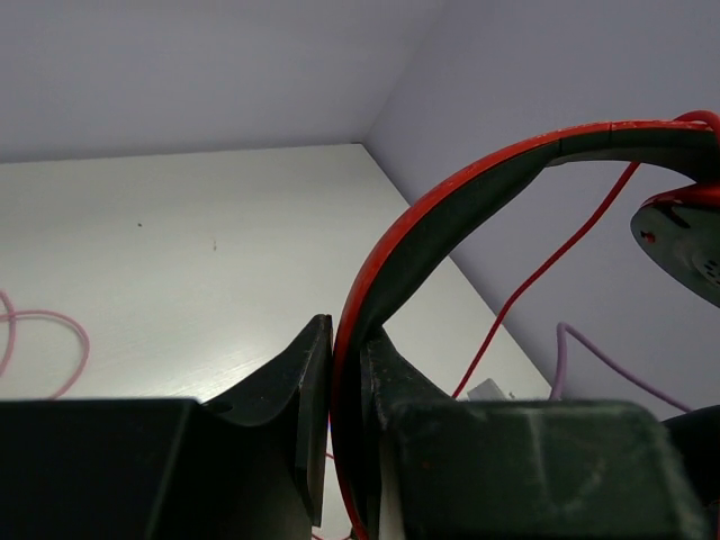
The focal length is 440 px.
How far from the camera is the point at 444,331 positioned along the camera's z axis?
76.4 centimetres

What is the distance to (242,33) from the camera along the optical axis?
608 mm

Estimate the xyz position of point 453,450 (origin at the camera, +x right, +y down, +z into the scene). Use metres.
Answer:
(0.007, 0.013, 0.032)

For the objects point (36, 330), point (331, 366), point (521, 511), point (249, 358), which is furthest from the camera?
point (249, 358)

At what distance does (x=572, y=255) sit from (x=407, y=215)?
0.719m

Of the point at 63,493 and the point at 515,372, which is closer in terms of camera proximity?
the point at 63,493

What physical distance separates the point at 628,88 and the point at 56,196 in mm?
804

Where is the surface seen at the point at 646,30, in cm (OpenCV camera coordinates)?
(39.5, -34.2, 60.7)

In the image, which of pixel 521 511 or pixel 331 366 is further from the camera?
pixel 331 366

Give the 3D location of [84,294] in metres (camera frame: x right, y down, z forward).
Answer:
(-0.321, 0.021, 0.503)

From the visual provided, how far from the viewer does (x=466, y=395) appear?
27.50 inches

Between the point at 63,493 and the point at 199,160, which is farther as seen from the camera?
the point at 199,160

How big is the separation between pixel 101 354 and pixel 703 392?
83.0 cm

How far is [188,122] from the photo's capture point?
67.8cm

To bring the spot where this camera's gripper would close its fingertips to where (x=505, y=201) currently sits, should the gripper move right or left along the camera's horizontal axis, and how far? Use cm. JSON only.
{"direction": "right", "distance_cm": 4.6}

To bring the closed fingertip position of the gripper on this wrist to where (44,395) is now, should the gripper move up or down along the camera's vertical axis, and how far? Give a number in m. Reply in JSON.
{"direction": "down", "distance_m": 0.101}

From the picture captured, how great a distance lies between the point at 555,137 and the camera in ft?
0.399

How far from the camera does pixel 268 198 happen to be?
745mm

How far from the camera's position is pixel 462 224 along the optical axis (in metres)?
0.121

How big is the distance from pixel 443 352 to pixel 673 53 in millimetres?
535

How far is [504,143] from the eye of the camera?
30.97 inches

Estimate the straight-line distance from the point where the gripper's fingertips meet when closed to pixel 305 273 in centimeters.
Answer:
54.2

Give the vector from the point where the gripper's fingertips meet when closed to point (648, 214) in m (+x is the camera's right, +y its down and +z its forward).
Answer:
(0.107, -0.038, 0.006)

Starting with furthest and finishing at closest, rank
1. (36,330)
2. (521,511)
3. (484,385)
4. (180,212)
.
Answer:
(484,385)
(180,212)
(36,330)
(521,511)

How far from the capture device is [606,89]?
65.6 centimetres

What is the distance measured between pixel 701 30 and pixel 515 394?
582mm

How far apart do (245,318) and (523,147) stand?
51.6 centimetres
